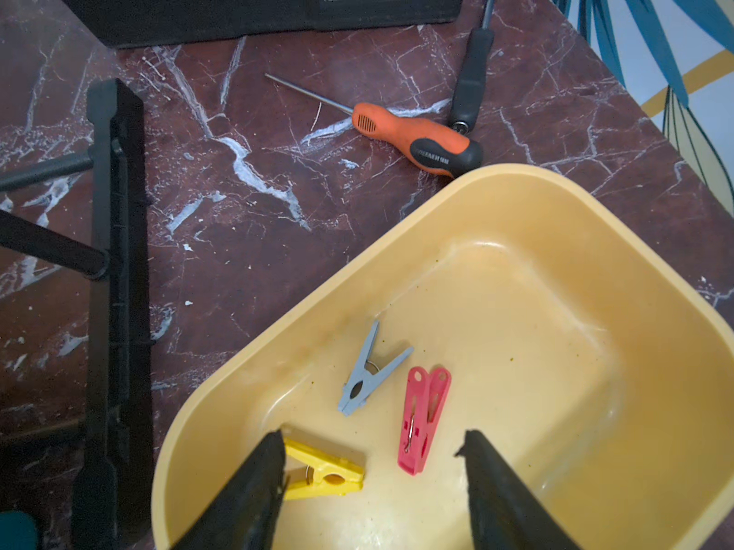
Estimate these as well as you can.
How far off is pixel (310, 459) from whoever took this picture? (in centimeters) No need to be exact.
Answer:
Roughly 18 cm
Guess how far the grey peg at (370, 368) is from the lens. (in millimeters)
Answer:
Roughly 197 mm
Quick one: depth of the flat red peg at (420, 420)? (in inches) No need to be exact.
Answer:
Roughly 7 in
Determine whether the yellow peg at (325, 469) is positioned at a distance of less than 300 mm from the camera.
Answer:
Yes
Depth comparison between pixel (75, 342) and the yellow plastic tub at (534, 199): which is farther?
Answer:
Pixel (75, 342)
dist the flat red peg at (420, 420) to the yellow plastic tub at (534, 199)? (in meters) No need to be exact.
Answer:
Roughly 0.13 m
